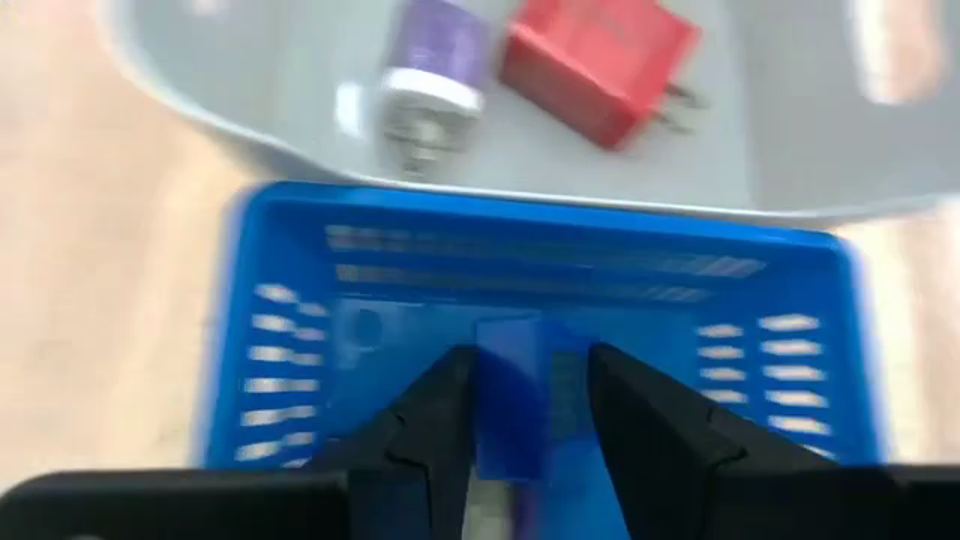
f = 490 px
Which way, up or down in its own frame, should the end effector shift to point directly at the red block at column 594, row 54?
The gripper should go up.
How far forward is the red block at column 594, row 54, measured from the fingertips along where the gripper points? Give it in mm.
Roughly 75 mm.
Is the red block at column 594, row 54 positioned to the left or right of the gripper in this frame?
Confirmed: right.
